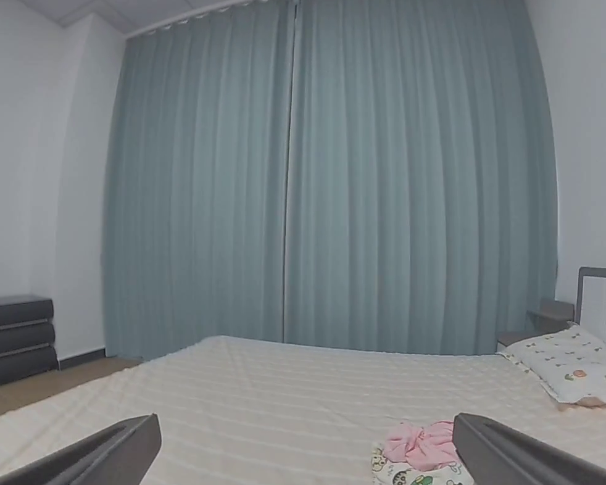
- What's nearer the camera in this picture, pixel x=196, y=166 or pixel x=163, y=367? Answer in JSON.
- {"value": "pixel x=163, y=367"}
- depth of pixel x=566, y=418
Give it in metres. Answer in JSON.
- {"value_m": 0.70}
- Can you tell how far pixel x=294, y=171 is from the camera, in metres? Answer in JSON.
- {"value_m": 2.04}
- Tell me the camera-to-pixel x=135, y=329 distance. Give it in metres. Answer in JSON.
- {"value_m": 2.30}
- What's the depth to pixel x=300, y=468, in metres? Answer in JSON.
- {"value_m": 0.61}
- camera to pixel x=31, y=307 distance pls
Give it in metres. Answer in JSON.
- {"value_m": 1.80}
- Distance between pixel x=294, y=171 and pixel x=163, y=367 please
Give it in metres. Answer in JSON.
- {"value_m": 1.38}
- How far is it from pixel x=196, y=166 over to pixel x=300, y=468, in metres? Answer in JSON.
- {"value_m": 2.08}
